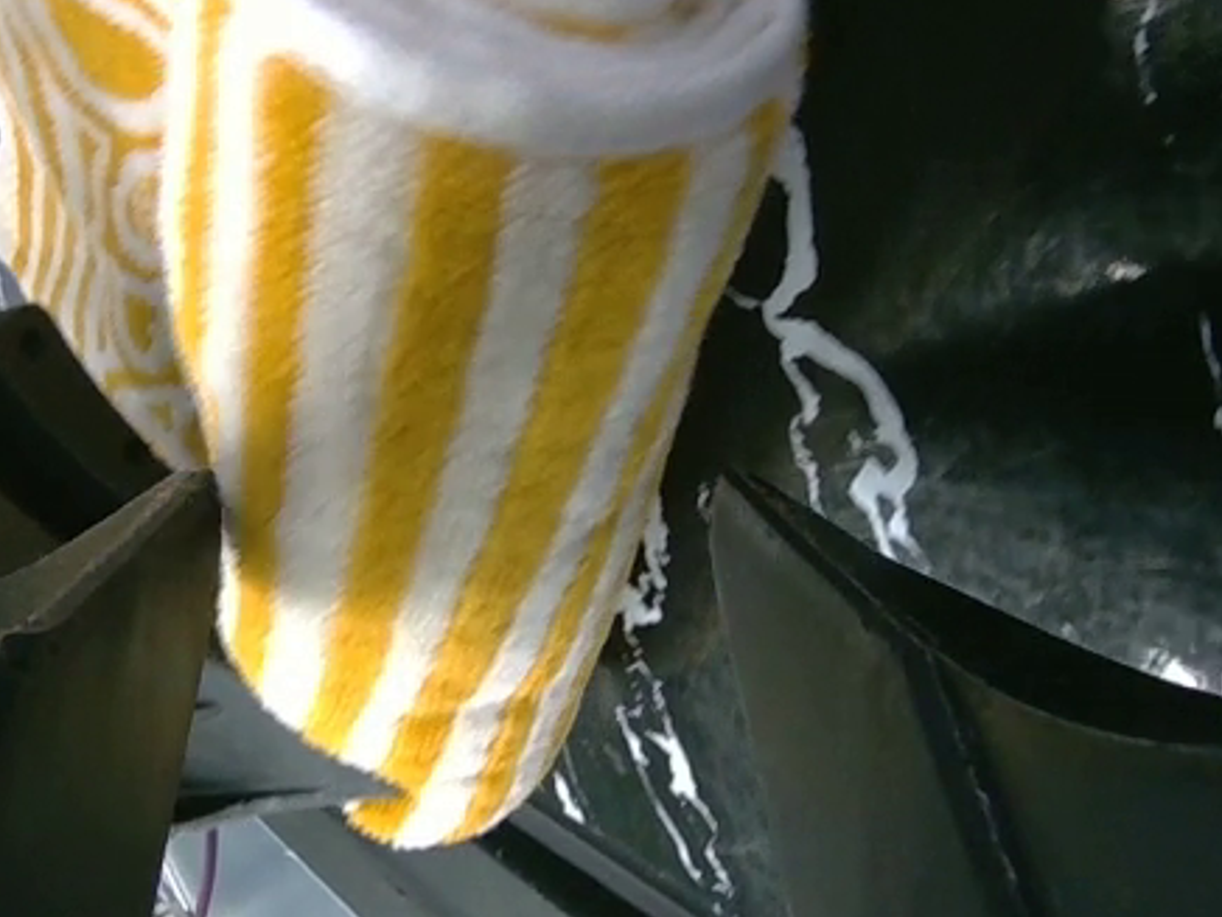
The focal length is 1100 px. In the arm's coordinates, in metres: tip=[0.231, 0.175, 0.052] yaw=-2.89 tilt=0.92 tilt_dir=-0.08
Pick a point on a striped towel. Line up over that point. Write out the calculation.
Striped towel: at (399, 74)
Where the gripper would land: (463, 494)
Offset right in the image ≈ 0.013 m (as if seen from straight overhead; perspective puts the point's pixel left of the landing spot)
Offset up in the image ≈ 0.067 m
Image right, in the arm's axes = (cos(yaw), sin(yaw)) = (cos(-2.89), sin(-2.89)) = (-0.969, -0.249)
Image up, in the arm's axes = (-sin(yaw), cos(yaw)) = (0.249, -0.969)
Move = offset right × image right + offset up × image up = 0.013 × (-0.969, -0.249) + 0.067 × (0.249, -0.969) = (0.004, -0.068) m
New position = tip + move = (0.231, 0.175) + (0.004, -0.068) = (0.235, 0.107) m
Distance to move = √(0.004² + (-0.068)²) = 0.068 m
Lined up before moving (within 0.02 m)? 0.068 ≥ 0.02, so no
